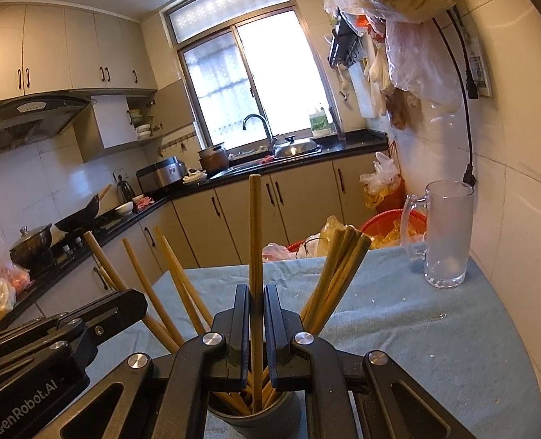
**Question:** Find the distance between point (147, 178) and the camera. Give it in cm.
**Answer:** Around 151cm.

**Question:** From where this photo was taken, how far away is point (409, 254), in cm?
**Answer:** It's roughly 34cm from the lens.

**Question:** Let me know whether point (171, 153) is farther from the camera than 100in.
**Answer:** no

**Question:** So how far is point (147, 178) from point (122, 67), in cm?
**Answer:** About 97cm, straight-line.

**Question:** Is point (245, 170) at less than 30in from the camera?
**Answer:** no

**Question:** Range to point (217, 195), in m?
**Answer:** 1.48m, roughly.

